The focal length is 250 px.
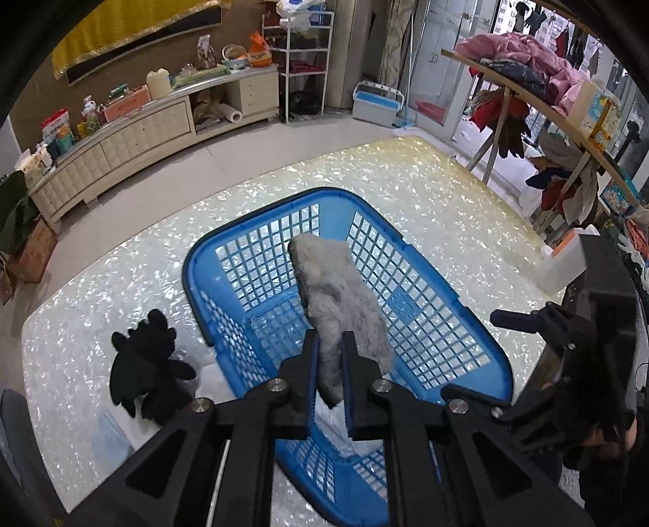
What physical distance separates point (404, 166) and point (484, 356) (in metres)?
0.46

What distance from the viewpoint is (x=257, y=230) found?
216 mm

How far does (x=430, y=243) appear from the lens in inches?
15.23

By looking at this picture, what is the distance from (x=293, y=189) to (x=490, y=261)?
1.252 ft

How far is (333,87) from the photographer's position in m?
1.44

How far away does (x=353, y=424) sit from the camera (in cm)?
6.5

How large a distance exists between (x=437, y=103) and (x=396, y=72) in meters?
0.90

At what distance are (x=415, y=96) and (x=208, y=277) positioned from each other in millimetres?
2394

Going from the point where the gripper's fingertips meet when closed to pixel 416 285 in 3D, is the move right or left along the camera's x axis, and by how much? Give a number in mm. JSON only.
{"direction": "right", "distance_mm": 78}

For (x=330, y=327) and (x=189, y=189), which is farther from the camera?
(x=189, y=189)

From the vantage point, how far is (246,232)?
0.21m

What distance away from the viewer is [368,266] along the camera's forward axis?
25.7cm

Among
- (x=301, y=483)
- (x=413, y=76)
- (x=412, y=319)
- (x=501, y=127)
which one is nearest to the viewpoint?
(x=301, y=483)

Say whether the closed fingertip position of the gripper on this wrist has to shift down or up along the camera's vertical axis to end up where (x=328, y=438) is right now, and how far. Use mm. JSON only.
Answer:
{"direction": "down", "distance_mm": 127}

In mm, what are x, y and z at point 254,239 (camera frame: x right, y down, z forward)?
(-68, -30, 220)

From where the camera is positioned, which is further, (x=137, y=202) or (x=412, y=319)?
(x=137, y=202)

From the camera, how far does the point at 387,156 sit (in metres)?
0.52

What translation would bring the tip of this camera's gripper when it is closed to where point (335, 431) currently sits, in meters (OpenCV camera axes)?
(0.007, 0.112, 0.065)

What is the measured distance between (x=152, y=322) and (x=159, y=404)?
9.0 cm

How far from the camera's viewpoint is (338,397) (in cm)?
10.0

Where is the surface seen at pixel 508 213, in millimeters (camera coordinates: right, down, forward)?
(434, -140, 471)

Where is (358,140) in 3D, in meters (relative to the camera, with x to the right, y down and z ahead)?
(0.190, -0.817, 1.388)

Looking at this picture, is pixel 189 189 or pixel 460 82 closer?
pixel 189 189

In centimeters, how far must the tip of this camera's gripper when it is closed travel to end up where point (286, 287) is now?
18.0

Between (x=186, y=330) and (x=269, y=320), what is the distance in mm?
113

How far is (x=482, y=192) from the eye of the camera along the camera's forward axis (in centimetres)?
49.8

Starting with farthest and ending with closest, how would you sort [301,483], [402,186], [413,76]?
[413,76], [402,186], [301,483]
